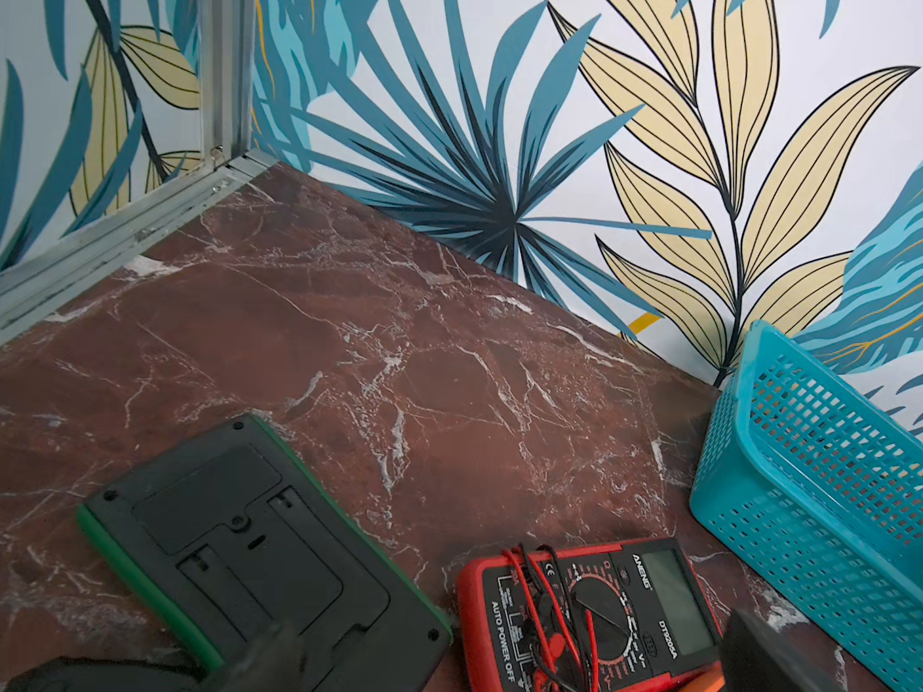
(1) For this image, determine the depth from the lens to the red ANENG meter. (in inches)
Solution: about 11.7in
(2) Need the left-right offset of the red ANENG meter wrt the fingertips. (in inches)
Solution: 3.1in right
